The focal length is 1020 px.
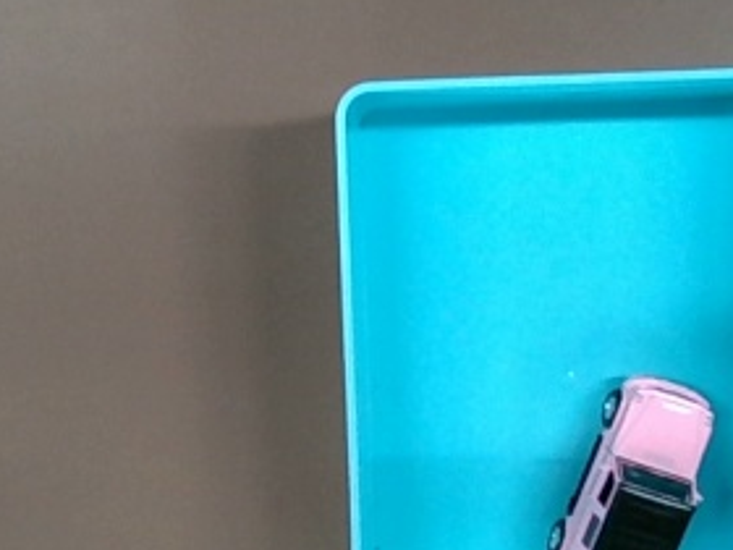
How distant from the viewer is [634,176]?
0.542m

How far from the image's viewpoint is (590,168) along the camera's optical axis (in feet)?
1.776

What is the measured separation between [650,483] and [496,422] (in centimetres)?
8.8

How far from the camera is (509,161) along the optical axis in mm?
539

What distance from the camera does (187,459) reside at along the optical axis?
56.0 cm

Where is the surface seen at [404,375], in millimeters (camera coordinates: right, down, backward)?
(20, 55, -557)

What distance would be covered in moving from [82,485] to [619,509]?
11.44 inches

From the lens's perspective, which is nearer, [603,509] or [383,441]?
[603,509]

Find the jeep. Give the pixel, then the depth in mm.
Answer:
[634, 498], 514 mm

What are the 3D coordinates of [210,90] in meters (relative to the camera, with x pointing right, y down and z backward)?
(-0.082, -0.096, -0.528)

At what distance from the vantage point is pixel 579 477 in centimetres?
56.4

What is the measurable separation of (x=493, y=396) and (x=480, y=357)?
24 mm

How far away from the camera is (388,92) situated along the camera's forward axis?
449 mm

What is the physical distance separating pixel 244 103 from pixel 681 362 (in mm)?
275

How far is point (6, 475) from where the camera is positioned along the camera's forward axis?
0.558m

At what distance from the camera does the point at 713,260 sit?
55.1 cm

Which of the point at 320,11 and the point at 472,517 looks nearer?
the point at 320,11

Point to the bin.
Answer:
[362,443]

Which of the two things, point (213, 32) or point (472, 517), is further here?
point (472, 517)
